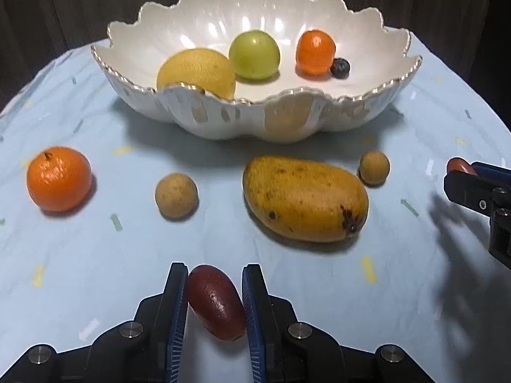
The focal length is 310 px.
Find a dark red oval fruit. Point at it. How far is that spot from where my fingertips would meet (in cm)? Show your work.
Where the fingertips would meet: at (214, 274), depth ≈ 13.1 cm
Dark red oval fruit: at (217, 309), depth ≈ 10.7 cm
Ahead = object depth − fingertip depth = 10.7 − 13.1 = -2.4 cm
Right of the fingertips ≈ 0.1 cm
Down from the fingertips ≈ 0.7 cm
Total distance = √(ahead² + right² + down²) = √((-2.4)² + 0.1² + 0.7²) = 2.5 cm
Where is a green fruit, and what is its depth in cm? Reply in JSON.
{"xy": [255, 55], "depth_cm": 24.6}
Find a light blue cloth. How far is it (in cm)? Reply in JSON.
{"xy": [45, 265], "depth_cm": 16.5}
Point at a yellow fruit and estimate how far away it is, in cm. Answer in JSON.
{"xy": [197, 76], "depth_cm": 20.2}
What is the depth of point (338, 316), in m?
0.134
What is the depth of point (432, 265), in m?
0.142
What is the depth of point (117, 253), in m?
0.170
